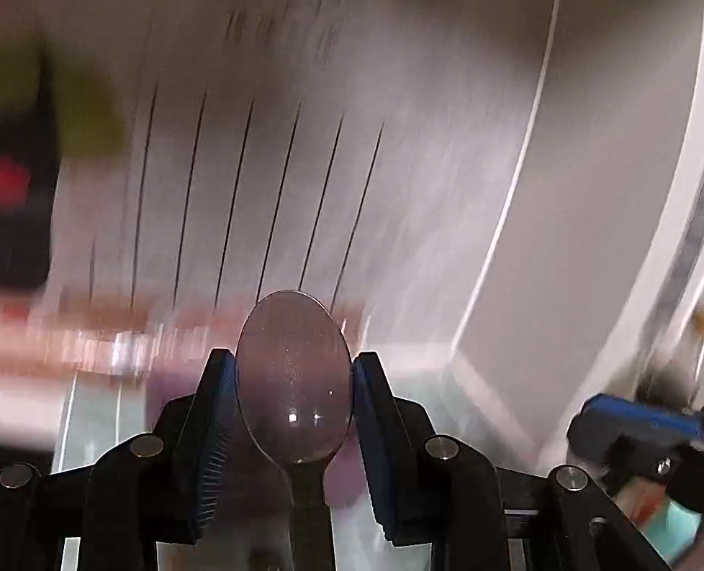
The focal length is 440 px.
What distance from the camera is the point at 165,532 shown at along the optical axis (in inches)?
2.63

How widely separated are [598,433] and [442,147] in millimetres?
351

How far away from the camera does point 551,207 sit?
1.432ft

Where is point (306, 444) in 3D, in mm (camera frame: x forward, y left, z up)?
(113, 11, -43)

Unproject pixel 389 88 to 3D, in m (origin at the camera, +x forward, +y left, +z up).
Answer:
(0.377, -0.038, 0.178)

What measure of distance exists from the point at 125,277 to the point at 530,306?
41.5 cm

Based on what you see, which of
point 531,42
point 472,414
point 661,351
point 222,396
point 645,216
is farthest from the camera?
point 472,414

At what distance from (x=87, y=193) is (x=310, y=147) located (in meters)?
0.201

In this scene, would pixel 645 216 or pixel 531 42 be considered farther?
pixel 531 42

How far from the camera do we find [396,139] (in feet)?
1.328

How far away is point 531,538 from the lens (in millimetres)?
73

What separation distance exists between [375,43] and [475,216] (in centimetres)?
22.5

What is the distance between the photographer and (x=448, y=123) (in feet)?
1.365

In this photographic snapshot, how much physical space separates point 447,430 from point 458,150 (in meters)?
0.311

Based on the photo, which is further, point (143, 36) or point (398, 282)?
point (398, 282)

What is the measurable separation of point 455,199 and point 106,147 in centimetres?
35.0

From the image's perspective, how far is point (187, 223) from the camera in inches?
14.49

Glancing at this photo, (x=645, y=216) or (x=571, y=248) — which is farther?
(x=571, y=248)

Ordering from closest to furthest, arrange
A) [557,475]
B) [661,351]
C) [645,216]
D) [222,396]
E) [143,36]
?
[557,475] < [222,396] < [143,36] < [645,216] < [661,351]

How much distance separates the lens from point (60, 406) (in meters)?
0.361

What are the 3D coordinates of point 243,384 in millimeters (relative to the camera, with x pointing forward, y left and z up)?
(127, 31, -30)

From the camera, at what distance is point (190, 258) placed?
385 millimetres

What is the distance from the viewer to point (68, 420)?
33.6 centimetres
